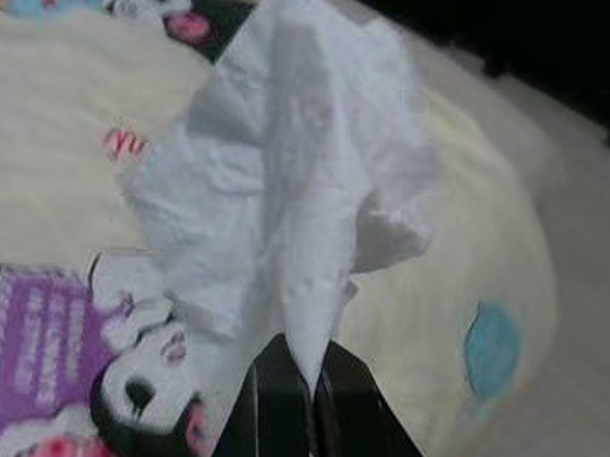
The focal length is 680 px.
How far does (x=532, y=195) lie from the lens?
676 millimetres

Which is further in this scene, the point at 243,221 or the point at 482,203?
the point at 482,203

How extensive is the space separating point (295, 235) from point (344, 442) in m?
0.045

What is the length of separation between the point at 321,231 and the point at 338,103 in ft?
0.094

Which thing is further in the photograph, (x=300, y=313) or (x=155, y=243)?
(x=155, y=243)

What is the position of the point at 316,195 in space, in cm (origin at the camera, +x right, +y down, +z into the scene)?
(0.2, -0.6, 11.7)

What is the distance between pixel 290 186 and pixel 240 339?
3.3 centimetres

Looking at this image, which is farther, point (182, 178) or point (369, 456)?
point (182, 178)

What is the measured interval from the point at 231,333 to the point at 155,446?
27.0cm

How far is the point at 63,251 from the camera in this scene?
0.462 meters

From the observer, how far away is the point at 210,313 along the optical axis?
0.143 meters

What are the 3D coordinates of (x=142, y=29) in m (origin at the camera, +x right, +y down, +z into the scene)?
(-0.164, -0.199, 0.673)

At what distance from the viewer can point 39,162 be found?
1.723 feet

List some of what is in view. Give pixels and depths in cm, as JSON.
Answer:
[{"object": "crumpled white tissue", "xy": [285, 203], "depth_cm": 12.9}]

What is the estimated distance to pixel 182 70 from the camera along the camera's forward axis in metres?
0.642

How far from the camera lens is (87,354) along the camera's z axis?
405 millimetres

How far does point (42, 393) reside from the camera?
1.230 ft

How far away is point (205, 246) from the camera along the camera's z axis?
147 millimetres
